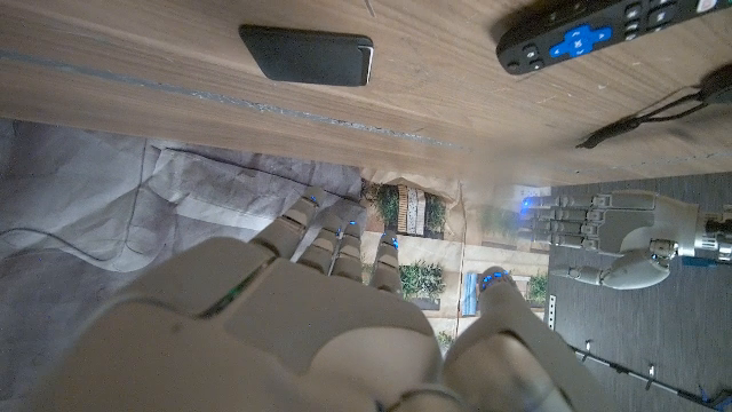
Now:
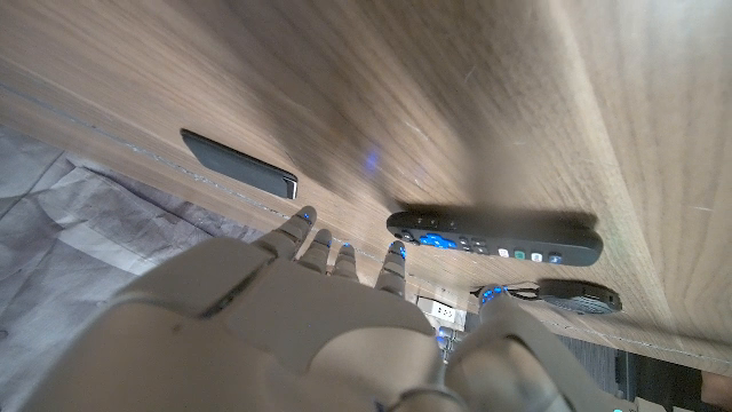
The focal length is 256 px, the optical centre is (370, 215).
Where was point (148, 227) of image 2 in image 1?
[235, 185]
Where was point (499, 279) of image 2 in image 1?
[631, 107]
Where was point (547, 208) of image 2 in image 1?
out of view
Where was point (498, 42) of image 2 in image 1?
out of view
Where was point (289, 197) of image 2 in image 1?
[363, 82]
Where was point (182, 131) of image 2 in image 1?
[241, 29]
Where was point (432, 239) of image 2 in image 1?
[572, 40]
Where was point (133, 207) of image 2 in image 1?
[216, 172]
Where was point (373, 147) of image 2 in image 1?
out of view
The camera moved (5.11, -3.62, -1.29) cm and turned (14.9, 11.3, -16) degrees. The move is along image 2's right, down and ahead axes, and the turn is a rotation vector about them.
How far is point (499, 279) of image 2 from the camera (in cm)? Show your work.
Same point in image 1: (631, 107)
Lens distortion: small, but non-square pixels can throw off triangulation
Estimated depth: about 34.0 cm
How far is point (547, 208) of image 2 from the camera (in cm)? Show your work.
Same point in image 1: out of view, so can't triangulate
Estimated depth: about 14.9 cm
